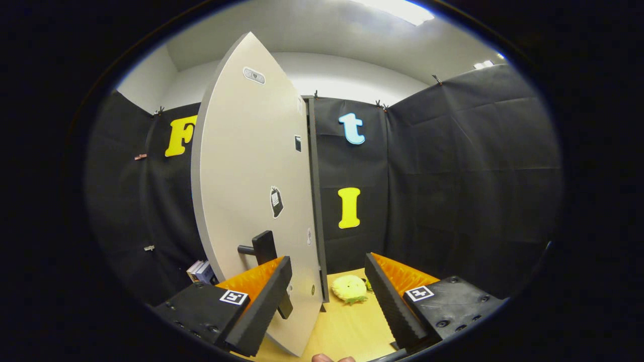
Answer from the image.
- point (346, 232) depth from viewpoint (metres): 0.972
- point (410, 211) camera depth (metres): 0.896
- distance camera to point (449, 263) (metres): 0.596
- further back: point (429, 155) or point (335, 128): point (335, 128)
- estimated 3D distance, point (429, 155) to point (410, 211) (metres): 0.397
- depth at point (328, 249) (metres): 0.944
